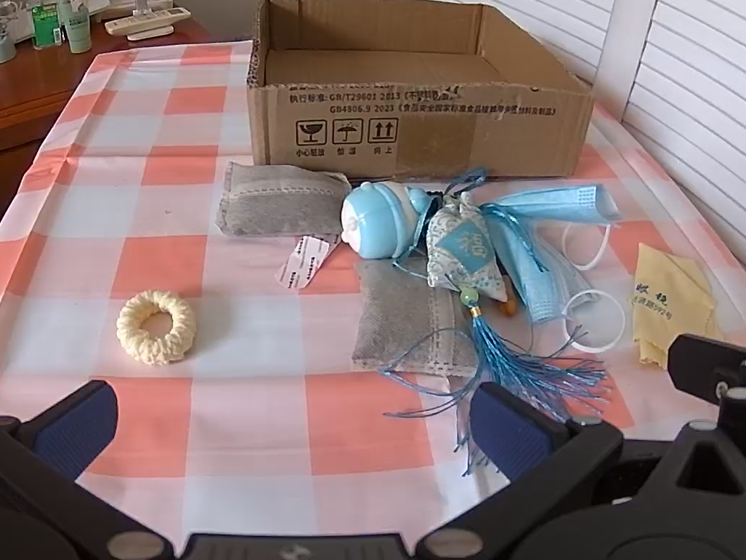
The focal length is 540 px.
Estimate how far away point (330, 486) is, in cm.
22.0
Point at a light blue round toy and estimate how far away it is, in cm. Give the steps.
Position in the image: (379, 214)
Edge pixels: (372, 258), (392, 182)
Size in pixels = sqrt((392 - 372)**2 + (258 - 182)**2) = 79 px
True size ~ 4.6 cm
Distance = focal length * true size / size in pixels = 540 * 4.6 / 79 = 31.4 cm
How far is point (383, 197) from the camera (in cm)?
30.4
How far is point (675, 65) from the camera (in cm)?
43.4
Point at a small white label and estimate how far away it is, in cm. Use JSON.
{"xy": [302, 263], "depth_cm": 32.6}
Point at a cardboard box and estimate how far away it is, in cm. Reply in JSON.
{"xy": [319, 89], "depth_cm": 33.3}
